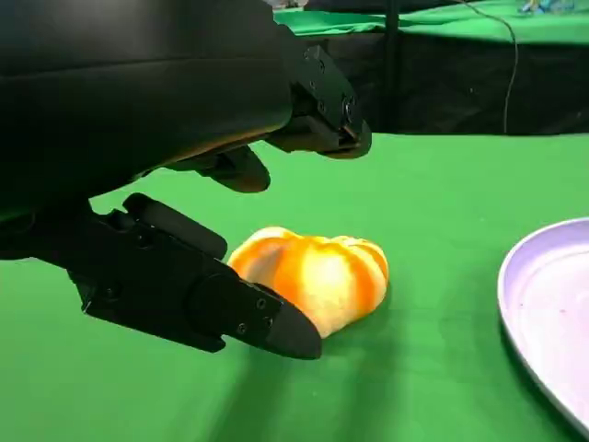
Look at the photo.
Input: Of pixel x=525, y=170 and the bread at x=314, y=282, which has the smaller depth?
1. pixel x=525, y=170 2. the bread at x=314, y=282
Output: 2
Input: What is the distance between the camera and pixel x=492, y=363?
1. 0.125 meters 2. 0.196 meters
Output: 2
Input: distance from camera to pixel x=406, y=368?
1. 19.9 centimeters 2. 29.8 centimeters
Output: 1
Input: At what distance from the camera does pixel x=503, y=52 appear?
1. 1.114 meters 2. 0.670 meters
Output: 2
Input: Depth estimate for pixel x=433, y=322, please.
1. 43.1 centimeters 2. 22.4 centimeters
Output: 2
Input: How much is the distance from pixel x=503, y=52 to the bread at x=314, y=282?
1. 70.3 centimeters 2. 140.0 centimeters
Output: 1
